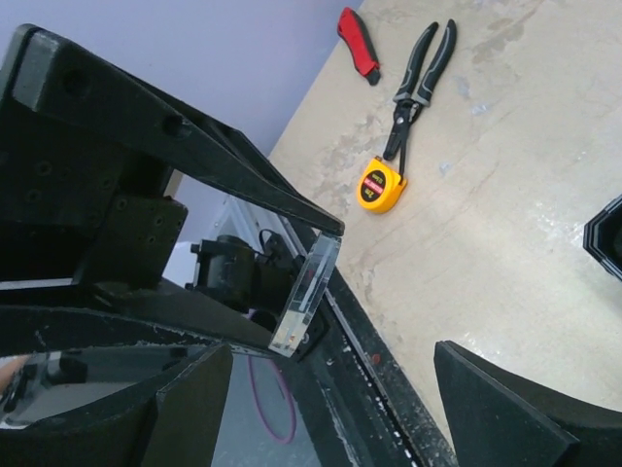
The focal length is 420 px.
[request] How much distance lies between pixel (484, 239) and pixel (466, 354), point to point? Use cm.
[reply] 30.4
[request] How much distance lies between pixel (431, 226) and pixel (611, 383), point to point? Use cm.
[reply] 21.4
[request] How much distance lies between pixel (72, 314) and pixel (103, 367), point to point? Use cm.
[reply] 48.0
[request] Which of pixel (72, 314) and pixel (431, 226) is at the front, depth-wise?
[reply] pixel (72, 314)
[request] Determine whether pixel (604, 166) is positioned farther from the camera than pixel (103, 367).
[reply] No
